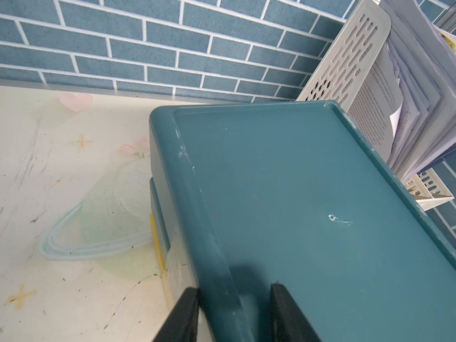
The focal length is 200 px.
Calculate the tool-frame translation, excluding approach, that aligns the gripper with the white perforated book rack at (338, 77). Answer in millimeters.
187 mm right, 63 mm up

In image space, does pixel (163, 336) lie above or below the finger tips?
below

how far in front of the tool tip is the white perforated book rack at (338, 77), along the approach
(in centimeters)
33.4 cm

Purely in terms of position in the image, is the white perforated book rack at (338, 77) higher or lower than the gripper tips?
higher

